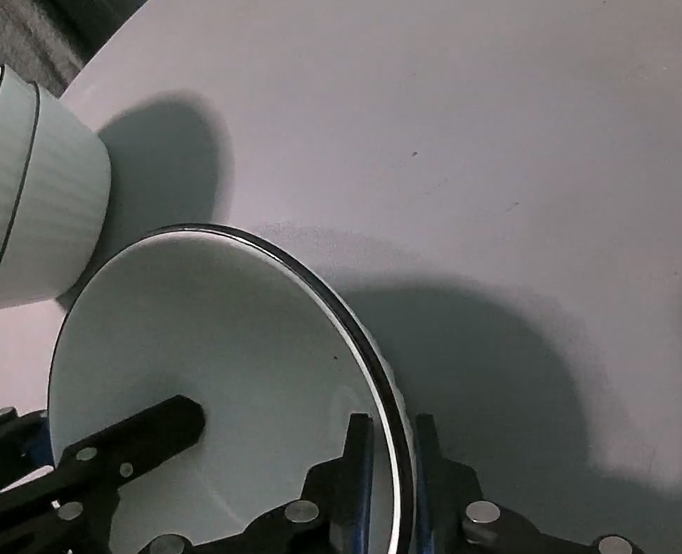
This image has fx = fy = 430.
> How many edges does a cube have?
12
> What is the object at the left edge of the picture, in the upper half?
A white cup or bowl-like container
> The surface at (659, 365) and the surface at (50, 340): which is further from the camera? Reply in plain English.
In terms of distance to the camera, between the surface at (659, 365) and the surface at (50, 340) the larger belongs to the surface at (50, 340).
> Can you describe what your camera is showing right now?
Black gripper fingers are at the dark rim of a white round dish on a pale table, with another white container to the left and shadows cast across the surface.
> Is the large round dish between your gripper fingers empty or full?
Empty
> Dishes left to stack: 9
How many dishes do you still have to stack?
9 dishes
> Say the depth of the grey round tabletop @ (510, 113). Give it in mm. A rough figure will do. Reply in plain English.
The distance from the camera to the grey round tabletop @ (510, 113) is 124 mm.
